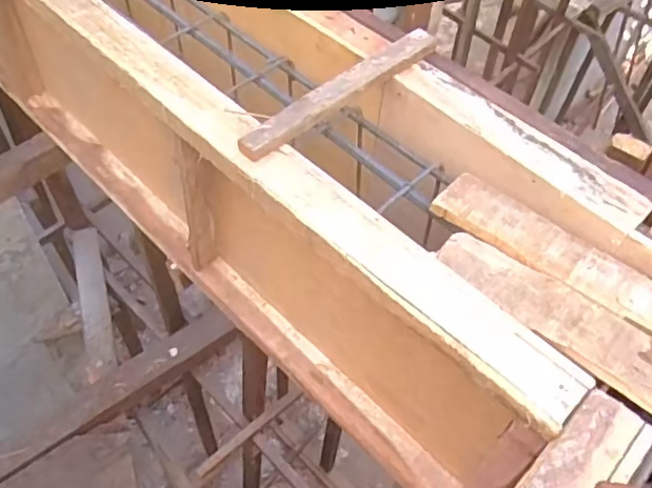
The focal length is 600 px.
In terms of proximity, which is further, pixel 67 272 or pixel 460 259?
pixel 67 272

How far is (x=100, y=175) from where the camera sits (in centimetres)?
116.5

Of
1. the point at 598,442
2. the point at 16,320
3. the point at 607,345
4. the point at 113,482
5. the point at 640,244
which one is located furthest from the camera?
the point at 16,320

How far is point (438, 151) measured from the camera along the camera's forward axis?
817 millimetres

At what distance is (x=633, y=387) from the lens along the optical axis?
1.883 ft

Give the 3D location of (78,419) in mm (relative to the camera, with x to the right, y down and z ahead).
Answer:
(-727, 516, 1806)

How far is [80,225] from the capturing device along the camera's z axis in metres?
2.320

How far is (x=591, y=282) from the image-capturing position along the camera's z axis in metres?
0.656

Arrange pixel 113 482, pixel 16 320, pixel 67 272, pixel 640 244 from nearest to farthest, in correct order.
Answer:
pixel 640 244, pixel 113 482, pixel 16 320, pixel 67 272

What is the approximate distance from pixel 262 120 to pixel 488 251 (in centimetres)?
32.5

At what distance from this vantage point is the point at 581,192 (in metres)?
0.705

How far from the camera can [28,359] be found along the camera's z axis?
220.0cm

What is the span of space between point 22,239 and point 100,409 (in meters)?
0.581

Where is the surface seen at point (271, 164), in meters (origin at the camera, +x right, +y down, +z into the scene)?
(-0.065, -0.095, 0.721)

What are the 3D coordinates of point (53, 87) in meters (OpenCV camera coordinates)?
(-0.548, -0.315, 1.238)

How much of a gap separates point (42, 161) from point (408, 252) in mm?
936

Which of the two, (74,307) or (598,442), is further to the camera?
(74,307)

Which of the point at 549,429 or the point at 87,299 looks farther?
the point at 87,299

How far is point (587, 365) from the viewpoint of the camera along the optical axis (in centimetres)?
59.0

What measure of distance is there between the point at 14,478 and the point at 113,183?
1018 millimetres

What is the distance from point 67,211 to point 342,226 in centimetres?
189.8

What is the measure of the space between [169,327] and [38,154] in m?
0.989

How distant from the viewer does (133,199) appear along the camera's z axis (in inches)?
44.45
